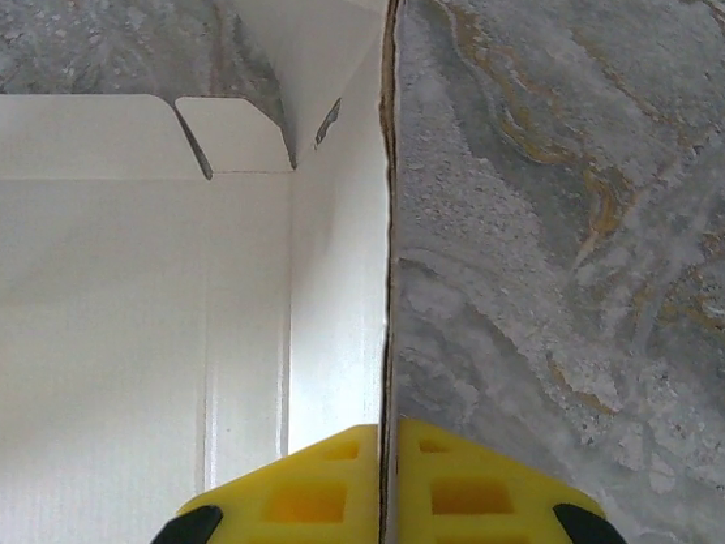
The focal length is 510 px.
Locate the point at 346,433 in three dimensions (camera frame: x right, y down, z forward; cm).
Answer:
(-0.3, 2.7, 8.7)

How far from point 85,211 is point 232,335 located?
86 mm

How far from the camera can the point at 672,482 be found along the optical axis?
21.7cm

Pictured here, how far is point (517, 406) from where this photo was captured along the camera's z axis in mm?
221

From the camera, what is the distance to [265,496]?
6.9 centimetres

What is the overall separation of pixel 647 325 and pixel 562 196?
0.222 ft

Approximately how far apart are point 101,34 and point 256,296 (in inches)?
5.50

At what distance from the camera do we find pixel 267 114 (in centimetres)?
22.8

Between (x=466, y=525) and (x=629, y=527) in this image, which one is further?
(x=629, y=527)

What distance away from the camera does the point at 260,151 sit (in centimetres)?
22.0

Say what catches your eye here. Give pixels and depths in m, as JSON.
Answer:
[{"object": "paper box", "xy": [119, 309], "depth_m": 0.226}]

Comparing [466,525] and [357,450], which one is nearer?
[466,525]

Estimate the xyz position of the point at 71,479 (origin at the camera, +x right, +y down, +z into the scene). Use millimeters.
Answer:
(-126, 90, 225)

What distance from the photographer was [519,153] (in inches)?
8.73

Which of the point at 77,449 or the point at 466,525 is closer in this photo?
the point at 466,525

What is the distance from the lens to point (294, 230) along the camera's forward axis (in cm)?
22.3

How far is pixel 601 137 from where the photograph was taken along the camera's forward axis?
220 mm

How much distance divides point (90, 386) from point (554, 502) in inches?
8.54
